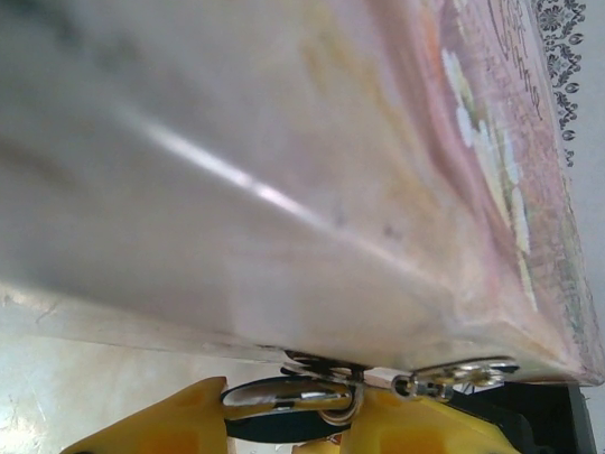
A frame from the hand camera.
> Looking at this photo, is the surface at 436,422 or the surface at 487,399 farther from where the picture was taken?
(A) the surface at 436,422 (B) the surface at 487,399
B
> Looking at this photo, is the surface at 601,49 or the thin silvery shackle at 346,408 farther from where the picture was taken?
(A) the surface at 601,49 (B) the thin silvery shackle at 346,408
A
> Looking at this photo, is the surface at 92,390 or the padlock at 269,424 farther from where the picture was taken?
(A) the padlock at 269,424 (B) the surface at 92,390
B
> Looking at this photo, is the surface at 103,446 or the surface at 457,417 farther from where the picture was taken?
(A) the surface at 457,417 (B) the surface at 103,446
A
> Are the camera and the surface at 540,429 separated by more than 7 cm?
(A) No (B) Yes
B
